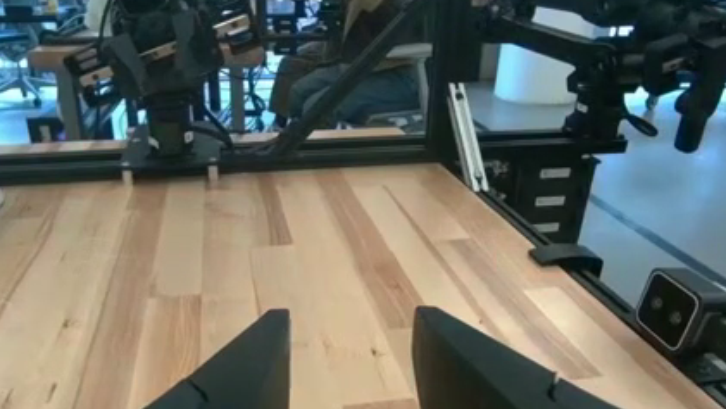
d(the surface at (416,180), the surface at (95,230)):
387 mm.
the surface at (645,270) camera depth:
2212 mm.
depth margin the surface at (416,180) over the surface at (363,268):
219 mm.
spatial distance the surface at (363,268) to the surface at (135,261):
209 mm.
the surface at (95,230) depth:
553 mm.
